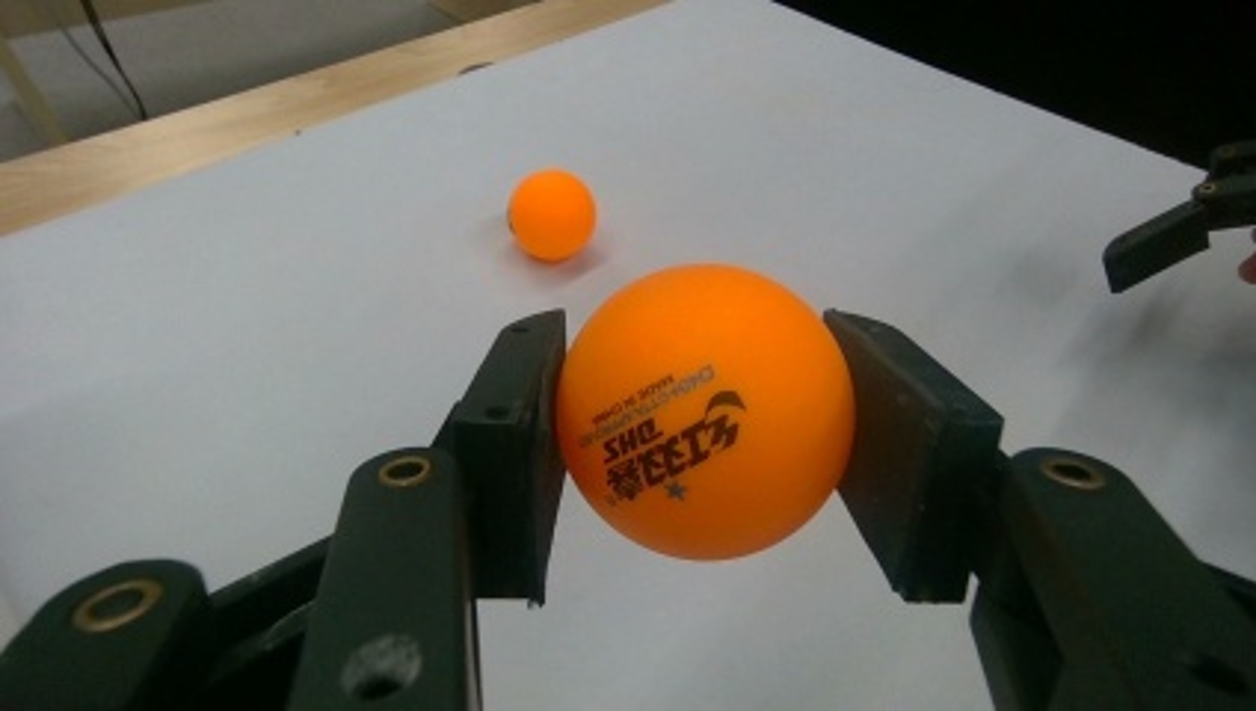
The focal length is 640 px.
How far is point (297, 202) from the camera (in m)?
0.32
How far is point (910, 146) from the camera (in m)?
0.40
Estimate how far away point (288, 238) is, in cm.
30.1
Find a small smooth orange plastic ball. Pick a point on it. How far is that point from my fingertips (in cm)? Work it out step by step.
Where the fingertips would meet: at (686, 392), depth ≈ 11.2 cm
Small smooth orange plastic ball: at (703, 416), depth ≈ 8.1 cm
Forward = object depth - fingertip depth = 8.1 - 11.2 = -3.1 cm
Right of the fingertips ≈ -0.1 cm
Down from the fingertips ≈ 0.1 cm
Distance = sqrt(forward^2 + right^2 + down^2) = sqrt((-3.1)^2 + (-0.1)^2 + 0.1^2) = 3.1 cm
